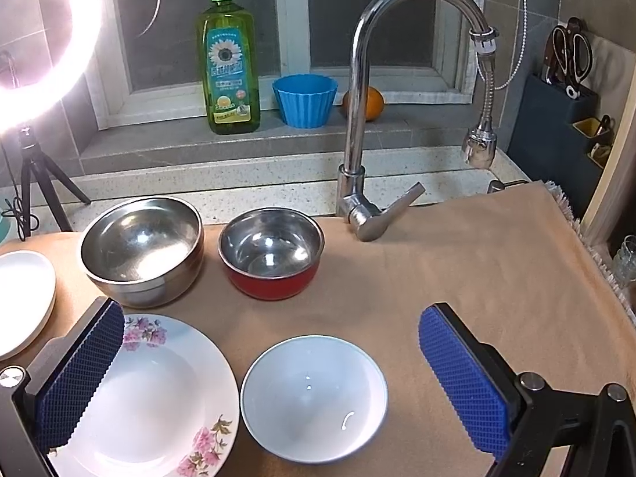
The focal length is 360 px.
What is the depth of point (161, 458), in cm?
24.2
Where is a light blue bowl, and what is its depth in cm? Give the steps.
Position in the image: (304, 96)
Edges: (277, 101), (333, 101)
Size in the image = 333 − 277 = 56 px
Actual size ≈ 9.1 cm
Distance from the camera = focal length × actual size / size in the image = 360 × 9.1 / 56 = 58.5 cm
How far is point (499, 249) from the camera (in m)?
0.413
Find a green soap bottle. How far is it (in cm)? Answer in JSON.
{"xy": [223, 28], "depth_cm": 48.1}
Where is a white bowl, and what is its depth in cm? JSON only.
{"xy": [313, 397], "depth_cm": 27.7}
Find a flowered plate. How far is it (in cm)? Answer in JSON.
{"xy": [155, 431], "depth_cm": 26.2}
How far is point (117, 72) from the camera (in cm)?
60.5
